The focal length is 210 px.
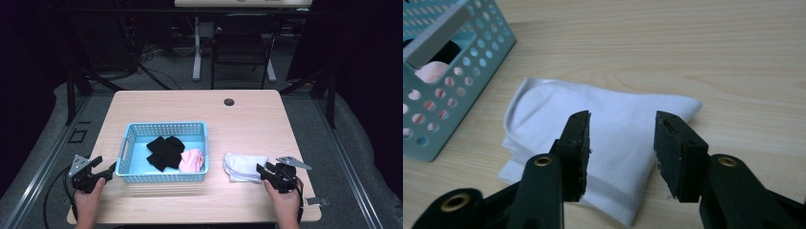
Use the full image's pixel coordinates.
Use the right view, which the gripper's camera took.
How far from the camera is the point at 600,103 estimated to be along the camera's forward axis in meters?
0.196

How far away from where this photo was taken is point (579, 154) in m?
0.073

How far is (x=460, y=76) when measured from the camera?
0.219m

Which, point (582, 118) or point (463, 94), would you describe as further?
point (463, 94)

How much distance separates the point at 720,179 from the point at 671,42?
0.201 meters

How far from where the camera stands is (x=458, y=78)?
0.218 metres

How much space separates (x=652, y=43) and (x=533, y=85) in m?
0.145

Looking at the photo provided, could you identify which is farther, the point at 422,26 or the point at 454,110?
the point at 422,26

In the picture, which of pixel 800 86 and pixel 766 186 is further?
pixel 800 86

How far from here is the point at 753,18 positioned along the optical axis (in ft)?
0.736

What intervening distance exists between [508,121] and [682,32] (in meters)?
0.214

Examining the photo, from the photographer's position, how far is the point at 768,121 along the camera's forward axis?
0.157 meters

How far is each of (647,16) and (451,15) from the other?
0.706 feet

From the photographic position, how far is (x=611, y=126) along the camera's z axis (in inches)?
7.09

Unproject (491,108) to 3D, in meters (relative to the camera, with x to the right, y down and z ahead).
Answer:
(-0.125, -0.005, 0.229)

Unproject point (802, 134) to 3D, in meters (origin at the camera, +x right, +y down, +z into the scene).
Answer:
(0.142, 0.015, 0.147)

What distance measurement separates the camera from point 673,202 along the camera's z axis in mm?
139
